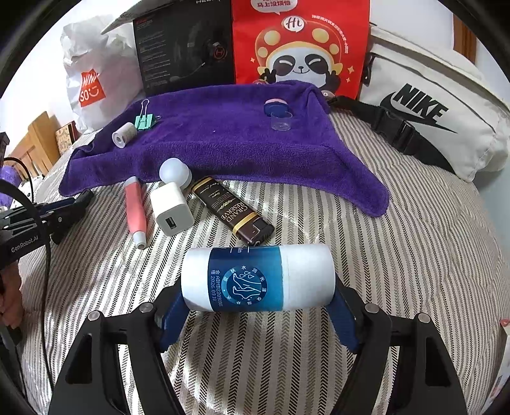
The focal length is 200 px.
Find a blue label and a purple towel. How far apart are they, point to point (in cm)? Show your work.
Blue label: at (245, 275), depth ~ 8.6 cm
Purple towel: at (218, 130), depth ~ 23.1 cm
Gap in the image plane ~ 14.5 cm
Depth gap = 23.1 - 8.6 = 14.5 cm
Distance = sqrt(gap in the image plane**2 + depth gap**2) = sqrt(14.5**2 + 14.5**2) = 20.5 cm
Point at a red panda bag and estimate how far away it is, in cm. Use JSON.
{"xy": [270, 48], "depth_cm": 23.5}
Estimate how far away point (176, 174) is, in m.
0.14
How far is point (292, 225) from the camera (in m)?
0.14
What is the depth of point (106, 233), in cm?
14.1
